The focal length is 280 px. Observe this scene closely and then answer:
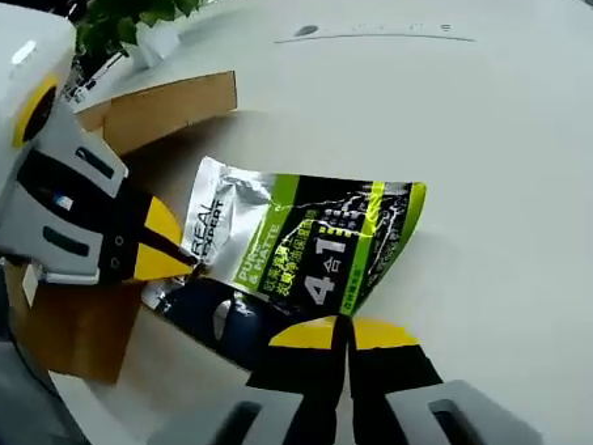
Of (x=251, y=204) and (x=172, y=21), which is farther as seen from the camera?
(x=172, y=21)

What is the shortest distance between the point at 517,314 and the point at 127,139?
26.4 centimetres

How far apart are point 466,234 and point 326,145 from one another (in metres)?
0.125

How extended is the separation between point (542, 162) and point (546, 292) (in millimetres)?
100

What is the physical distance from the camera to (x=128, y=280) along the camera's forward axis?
0.428ft

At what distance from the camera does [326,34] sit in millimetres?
326

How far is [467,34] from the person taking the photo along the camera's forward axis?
24.1 centimetres

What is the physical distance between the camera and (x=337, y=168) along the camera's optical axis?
197 mm

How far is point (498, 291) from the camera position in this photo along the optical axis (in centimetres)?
11.9

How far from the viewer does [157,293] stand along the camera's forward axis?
0.610 ft

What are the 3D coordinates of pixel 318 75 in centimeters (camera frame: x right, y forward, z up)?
(2.0, 27.0, 16.0)

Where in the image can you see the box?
(165,110)

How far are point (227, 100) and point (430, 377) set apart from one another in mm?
266

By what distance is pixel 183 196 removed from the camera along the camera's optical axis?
0.238 metres

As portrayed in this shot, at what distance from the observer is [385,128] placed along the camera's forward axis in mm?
201

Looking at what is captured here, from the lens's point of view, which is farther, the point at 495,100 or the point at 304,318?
the point at 495,100

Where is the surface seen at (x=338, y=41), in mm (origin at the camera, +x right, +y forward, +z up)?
(47, 305, 238)

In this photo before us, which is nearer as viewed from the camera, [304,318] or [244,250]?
[304,318]
